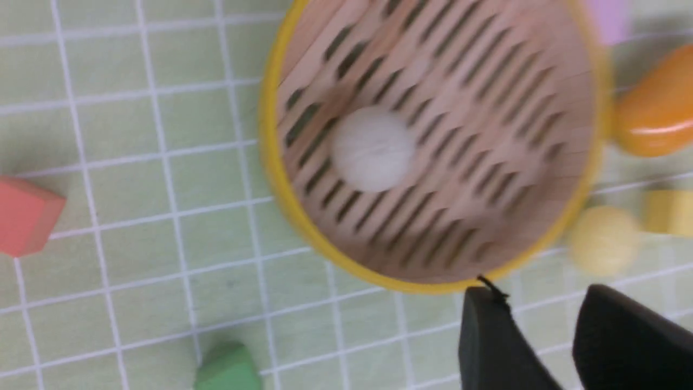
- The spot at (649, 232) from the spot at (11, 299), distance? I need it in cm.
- 52.2 centimeters
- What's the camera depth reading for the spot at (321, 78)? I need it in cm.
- 35.2 centimeters
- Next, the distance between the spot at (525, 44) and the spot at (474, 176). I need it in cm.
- 10.6 centimeters
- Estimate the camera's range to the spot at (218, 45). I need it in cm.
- 35.0 centimeters
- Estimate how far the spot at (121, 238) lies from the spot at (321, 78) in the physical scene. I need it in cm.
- 17.8 centimeters
